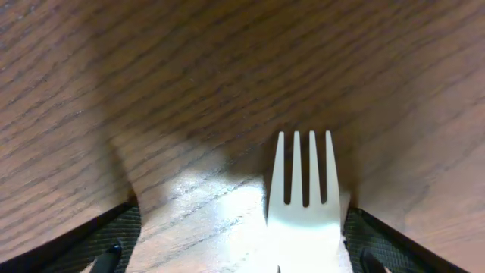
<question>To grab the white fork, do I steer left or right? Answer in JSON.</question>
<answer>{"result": "right"}</answer>
